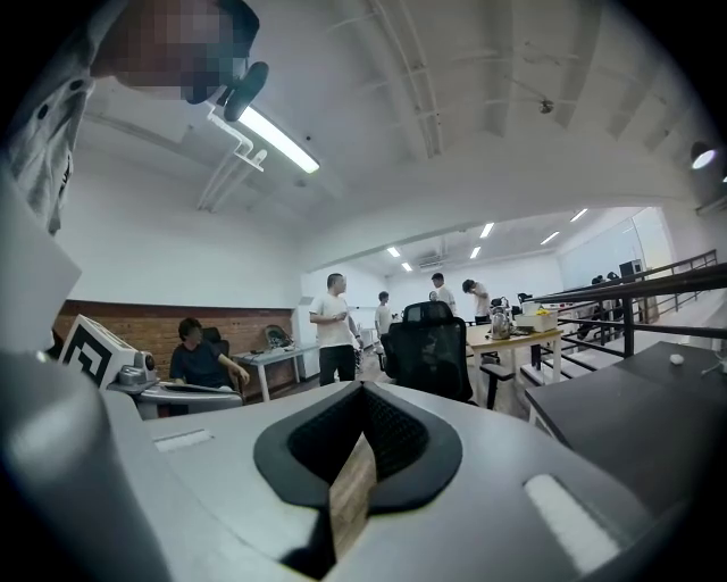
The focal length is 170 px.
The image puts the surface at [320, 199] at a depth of 2.87m.
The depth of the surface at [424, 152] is 2.13m.
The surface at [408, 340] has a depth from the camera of 1.14m.
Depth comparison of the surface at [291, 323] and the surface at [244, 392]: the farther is the surface at [291, 323].
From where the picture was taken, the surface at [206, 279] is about 1.83m away.
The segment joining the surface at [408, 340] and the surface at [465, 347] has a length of 0.39m.
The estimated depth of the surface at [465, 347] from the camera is 1.03m.
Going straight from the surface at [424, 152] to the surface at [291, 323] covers 3.73m.
